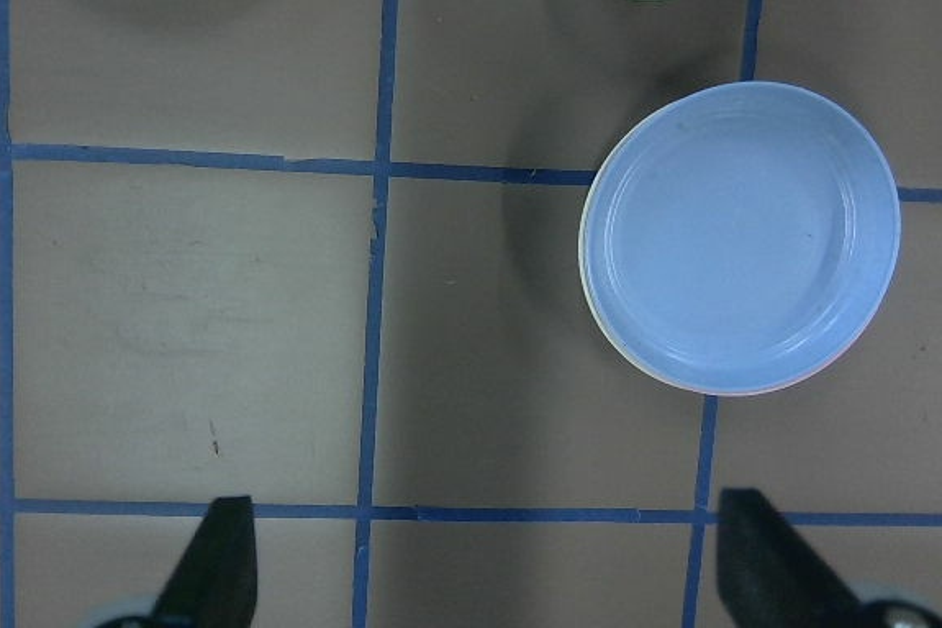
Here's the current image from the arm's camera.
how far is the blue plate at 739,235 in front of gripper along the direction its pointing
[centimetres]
Around 36 cm forward.
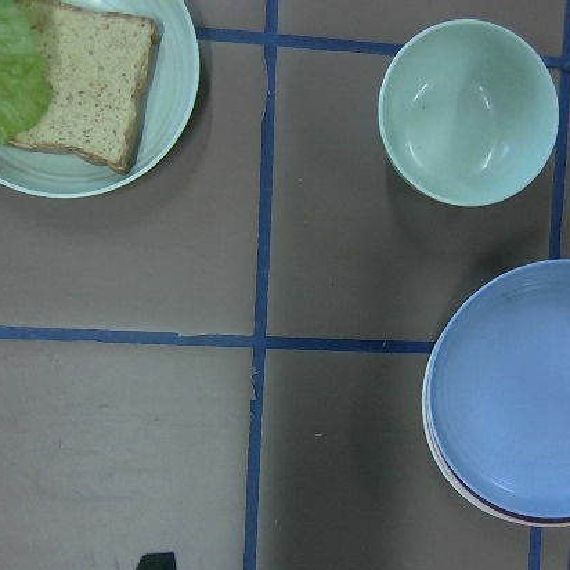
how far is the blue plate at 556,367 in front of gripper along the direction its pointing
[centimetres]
Around 38 cm forward.
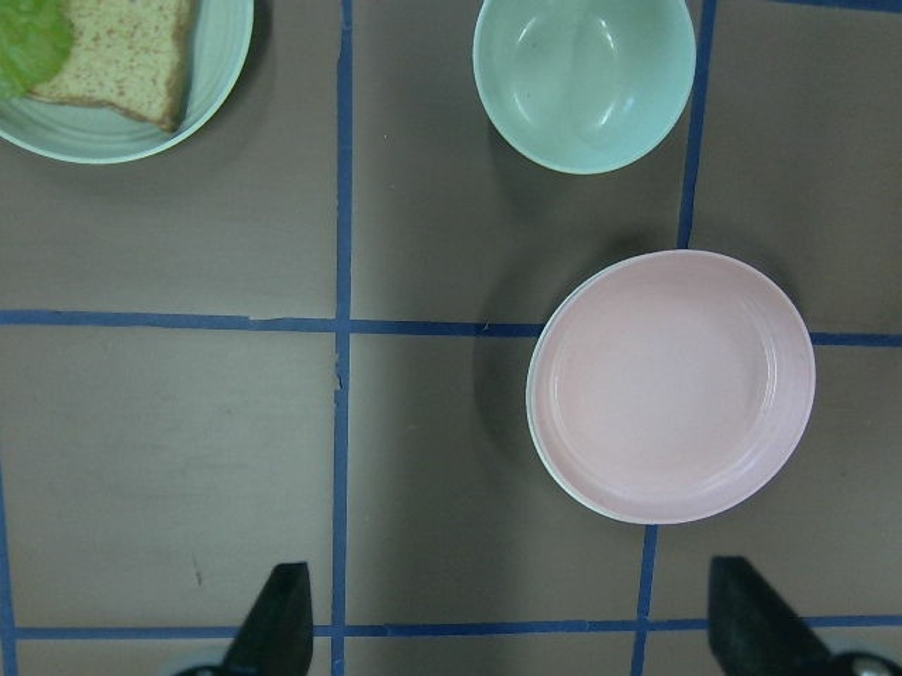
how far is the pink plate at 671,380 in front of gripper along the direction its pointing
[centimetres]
Around 33 cm forward.
